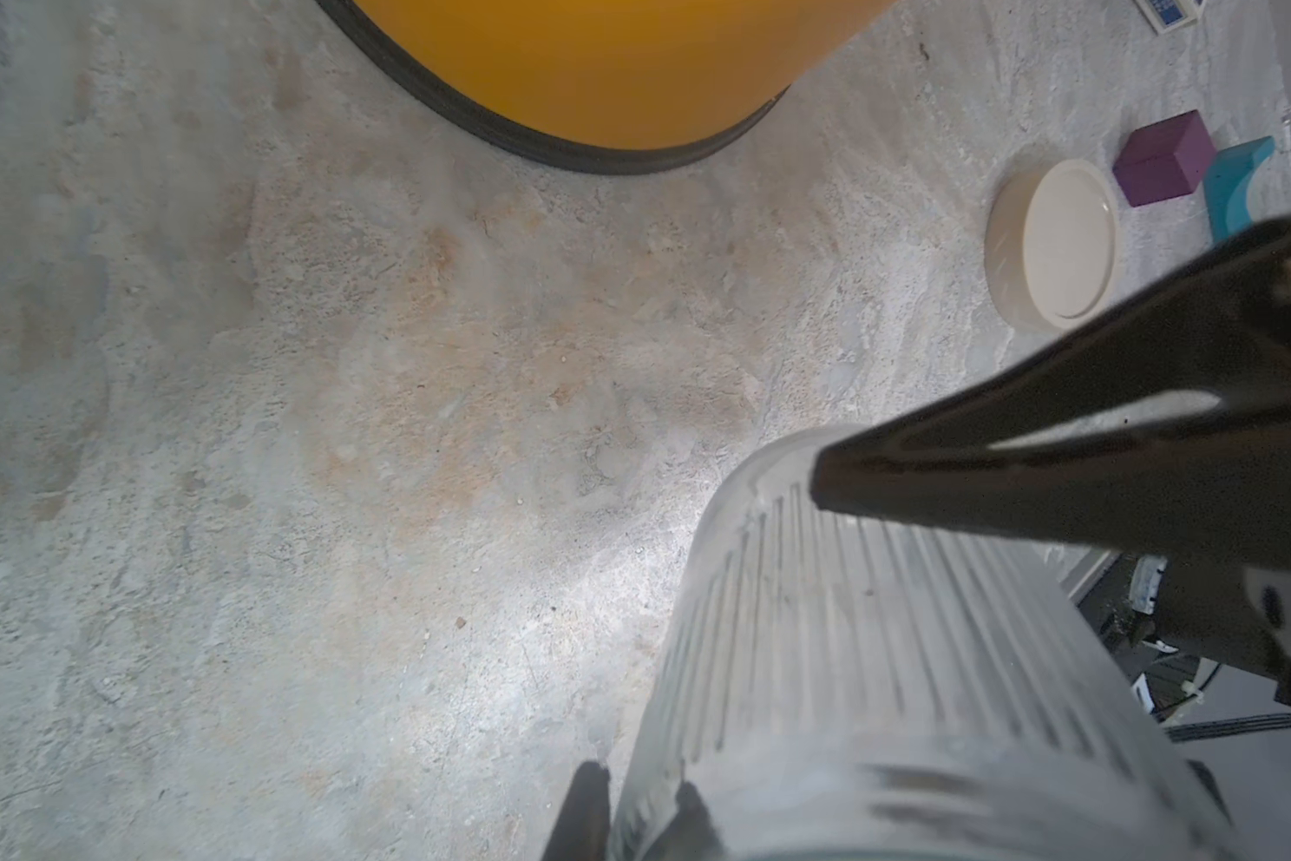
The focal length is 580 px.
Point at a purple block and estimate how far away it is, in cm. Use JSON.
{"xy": [1165, 156], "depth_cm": 31.9}
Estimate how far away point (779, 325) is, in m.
0.253
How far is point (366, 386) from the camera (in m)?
0.190
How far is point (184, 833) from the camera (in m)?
0.182
